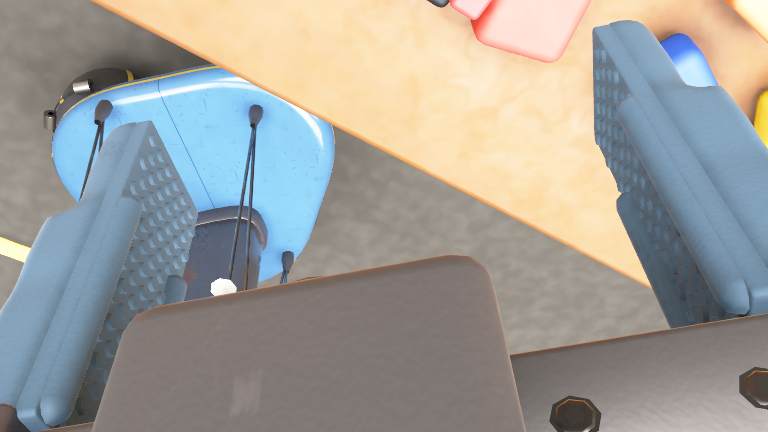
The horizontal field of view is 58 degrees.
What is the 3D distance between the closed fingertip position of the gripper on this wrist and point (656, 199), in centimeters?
6.4

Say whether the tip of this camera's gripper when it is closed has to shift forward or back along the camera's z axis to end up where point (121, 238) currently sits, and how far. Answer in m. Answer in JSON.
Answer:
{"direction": "back", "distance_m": 0.032}

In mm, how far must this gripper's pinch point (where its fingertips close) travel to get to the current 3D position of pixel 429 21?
554

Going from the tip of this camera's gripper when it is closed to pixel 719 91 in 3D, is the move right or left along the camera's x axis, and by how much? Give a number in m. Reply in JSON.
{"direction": "right", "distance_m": 0.057}

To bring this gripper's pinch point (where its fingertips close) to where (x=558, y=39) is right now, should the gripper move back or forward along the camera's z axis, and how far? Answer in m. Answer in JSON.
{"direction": "forward", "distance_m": 0.483}

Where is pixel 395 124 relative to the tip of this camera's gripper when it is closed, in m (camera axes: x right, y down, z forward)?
(0.014, -0.079, 0.600)

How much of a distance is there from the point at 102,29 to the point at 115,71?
4.38 inches

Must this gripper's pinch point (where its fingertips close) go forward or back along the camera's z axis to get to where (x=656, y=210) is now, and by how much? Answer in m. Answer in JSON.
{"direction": "back", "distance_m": 0.038}

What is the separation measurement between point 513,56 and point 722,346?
2.203 feet

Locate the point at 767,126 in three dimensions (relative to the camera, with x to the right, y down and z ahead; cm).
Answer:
(40.0, -9.3, 73.1)

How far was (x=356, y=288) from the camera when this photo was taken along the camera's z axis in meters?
0.056

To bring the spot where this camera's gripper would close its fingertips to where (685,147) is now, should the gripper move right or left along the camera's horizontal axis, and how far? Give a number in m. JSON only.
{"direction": "right", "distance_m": 0.048}

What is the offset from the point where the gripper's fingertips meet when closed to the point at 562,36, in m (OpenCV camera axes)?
(0.164, -0.144, 0.482)

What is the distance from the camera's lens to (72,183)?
142.0 cm

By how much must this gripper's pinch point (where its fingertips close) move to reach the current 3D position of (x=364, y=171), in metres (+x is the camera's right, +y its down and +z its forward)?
(-0.048, -0.092, 1.605)

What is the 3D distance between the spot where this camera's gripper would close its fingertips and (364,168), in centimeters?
160.3

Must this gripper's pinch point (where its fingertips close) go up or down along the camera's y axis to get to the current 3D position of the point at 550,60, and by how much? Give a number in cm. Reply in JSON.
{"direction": "up", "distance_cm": 12.6}

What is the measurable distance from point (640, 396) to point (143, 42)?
159.8 centimetres

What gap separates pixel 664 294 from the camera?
0.386 feet

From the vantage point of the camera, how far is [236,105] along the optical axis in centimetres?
131.7
